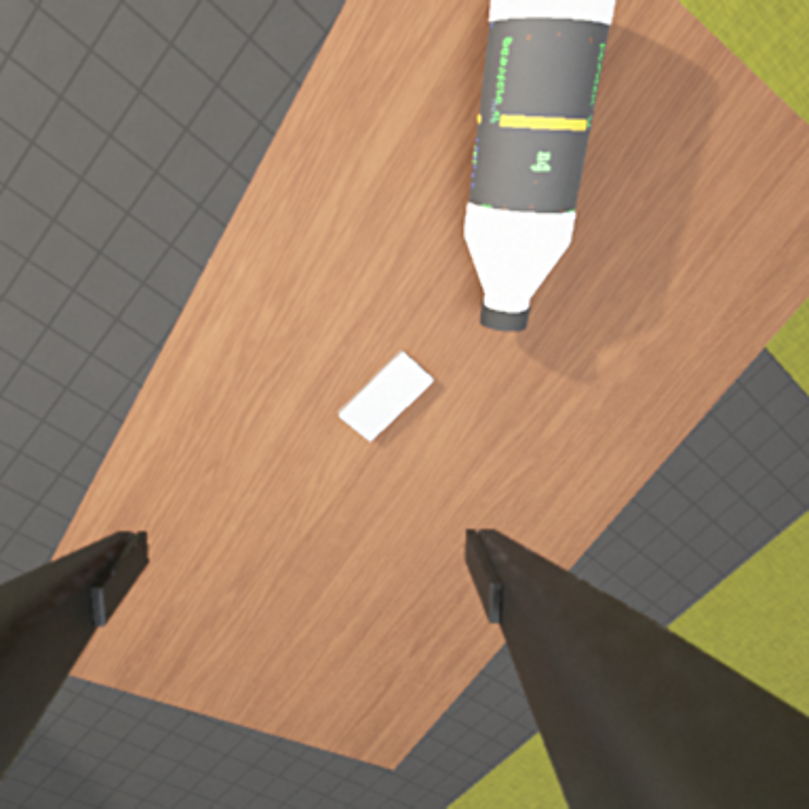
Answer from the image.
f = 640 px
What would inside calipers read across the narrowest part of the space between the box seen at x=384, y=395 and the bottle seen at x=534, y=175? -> Around 5.3 centimeters
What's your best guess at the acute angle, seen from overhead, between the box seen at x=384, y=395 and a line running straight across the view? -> Around 44 degrees
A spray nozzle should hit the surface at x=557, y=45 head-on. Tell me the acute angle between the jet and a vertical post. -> Around 11 degrees
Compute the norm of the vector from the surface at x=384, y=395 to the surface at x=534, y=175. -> Around 17.1 centimeters
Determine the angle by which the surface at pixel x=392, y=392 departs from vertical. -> Around 90 degrees
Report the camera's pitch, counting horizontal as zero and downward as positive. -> Around 62 degrees
